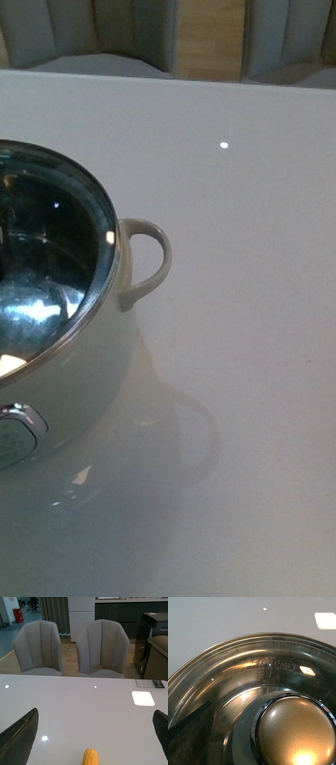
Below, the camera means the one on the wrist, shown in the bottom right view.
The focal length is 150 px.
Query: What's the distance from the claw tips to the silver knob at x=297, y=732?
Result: Roughly 29 millimeters
